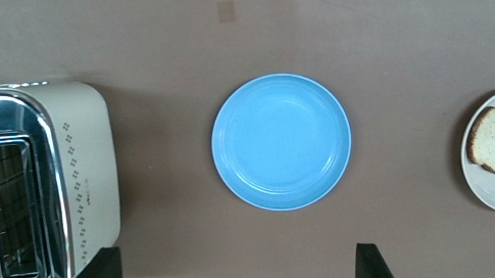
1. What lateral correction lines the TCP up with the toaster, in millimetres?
219 mm to the left
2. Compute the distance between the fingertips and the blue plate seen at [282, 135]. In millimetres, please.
About 417 mm
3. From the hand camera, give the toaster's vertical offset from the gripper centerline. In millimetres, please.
7 mm up
